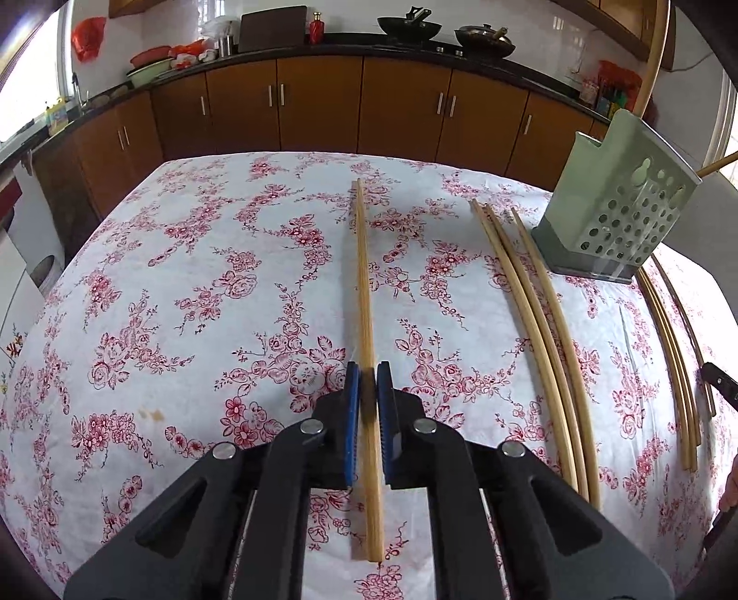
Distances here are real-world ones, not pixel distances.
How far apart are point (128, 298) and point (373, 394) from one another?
0.168 m

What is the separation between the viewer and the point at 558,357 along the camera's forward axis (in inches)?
5.35

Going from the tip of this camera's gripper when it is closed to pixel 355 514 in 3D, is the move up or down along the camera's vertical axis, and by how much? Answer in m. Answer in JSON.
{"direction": "down", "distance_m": 0.050}

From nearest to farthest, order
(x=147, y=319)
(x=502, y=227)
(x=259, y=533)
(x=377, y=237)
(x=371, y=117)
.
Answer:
(x=259, y=533) → (x=147, y=319) → (x=377, y=237) → (x=502, y=227) → (x=371, y=117)

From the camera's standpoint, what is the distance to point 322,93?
98.7 cm

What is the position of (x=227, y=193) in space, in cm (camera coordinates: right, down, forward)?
(-12.8, -9.7, 22.3)

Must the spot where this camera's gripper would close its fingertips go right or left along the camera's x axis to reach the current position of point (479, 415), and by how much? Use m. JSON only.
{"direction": "right", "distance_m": 0.053}

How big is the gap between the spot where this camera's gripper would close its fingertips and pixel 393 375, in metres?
0.012

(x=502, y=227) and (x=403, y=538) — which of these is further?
(x=502, y=227)

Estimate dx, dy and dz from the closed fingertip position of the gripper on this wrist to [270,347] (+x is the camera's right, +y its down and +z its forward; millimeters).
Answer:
(-48, -11, 4)

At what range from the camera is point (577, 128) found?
0.927 m

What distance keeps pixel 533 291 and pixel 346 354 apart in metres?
0.131

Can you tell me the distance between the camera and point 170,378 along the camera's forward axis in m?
0.115

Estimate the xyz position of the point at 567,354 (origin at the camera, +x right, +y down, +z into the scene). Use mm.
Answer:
(121, 33, 140)

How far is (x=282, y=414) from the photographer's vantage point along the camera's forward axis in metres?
0.114

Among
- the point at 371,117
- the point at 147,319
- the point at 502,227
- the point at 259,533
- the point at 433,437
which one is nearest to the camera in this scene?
the point at 259,533

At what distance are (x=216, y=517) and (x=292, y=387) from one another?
0.081m

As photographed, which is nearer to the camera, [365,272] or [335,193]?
[365,272]

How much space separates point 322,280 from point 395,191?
0.384 ft

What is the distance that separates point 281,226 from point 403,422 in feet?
0.530

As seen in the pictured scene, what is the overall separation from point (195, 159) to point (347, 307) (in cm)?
29.8

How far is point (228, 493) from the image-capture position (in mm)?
51

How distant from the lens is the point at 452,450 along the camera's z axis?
67 millimetres

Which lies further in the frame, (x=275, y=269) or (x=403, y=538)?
(x=275, y=269)

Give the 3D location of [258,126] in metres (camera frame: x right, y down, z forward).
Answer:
(-0.517, -0.824, 1.098)

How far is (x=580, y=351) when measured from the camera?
145 millimetres

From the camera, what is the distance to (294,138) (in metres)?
1.159
